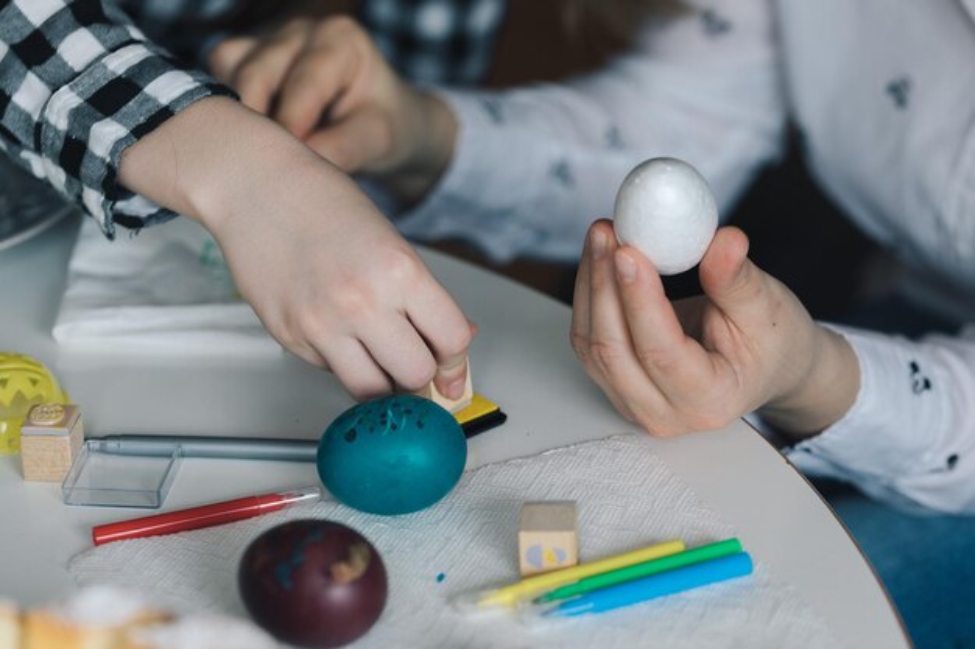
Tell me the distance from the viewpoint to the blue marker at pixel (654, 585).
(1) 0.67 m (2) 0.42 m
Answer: (1) 0.67 m
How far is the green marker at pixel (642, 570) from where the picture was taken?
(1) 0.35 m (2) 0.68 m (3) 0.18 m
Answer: (2) 0.68 m
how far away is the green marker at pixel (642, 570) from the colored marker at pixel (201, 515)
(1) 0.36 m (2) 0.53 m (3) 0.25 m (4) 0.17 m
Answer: (4) 0.17 m
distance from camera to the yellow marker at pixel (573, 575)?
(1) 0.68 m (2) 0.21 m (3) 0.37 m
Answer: (1) 0.68 m
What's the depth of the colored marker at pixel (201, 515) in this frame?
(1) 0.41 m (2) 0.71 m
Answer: (2) 0.71 m
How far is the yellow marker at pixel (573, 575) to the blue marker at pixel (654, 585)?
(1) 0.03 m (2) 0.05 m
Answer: (1) 0.03 m
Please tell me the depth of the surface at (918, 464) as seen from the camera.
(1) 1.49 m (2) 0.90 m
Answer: (2) 0.90 m
